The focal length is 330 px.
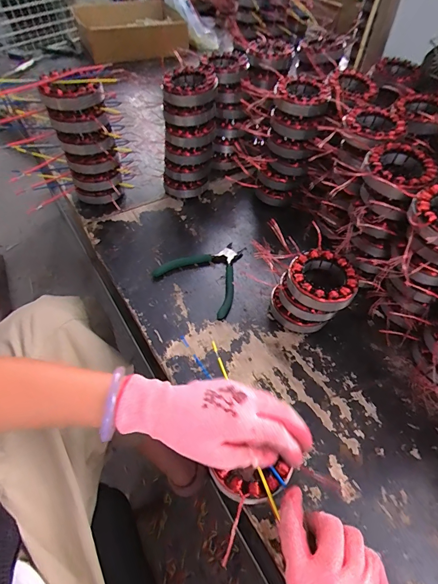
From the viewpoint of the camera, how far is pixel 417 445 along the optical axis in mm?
379

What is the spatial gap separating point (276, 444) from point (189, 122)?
1.632 feet

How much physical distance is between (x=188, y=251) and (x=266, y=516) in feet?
1.29

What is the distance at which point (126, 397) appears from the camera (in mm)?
306

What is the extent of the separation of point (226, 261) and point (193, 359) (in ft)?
0.61

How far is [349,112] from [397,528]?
51.5 cm

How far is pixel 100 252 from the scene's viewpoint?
567mm

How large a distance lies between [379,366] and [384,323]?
7.0cm

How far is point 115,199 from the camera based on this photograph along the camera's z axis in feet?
2.08

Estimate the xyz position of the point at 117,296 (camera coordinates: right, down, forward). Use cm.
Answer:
(-29.7, 1.5, 98.6)

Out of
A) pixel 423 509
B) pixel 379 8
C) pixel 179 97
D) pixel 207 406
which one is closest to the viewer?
pixel 207 406

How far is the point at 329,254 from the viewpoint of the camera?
442 millimetres

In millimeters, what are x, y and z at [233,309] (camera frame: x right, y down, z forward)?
(22, 26, 497)

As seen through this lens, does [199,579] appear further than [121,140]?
Yes

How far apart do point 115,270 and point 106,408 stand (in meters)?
0.28

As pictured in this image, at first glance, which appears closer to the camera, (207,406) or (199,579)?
(207,406)

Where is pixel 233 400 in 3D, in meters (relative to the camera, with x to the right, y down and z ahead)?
(0.013, 0.098, 0.298)

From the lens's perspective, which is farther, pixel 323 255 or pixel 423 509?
pixel 323 255

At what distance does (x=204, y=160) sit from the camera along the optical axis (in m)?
0.61

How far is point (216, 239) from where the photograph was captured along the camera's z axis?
0.59m

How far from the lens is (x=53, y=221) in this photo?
4.848 feet

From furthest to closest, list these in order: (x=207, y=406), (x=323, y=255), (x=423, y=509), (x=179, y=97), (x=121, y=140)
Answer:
(x=121, y=140) > (x=179, y=97) > (x=323, y=255) > (x=423, y=509) > (x=207, y=406)

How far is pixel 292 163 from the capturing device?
1.915 feet
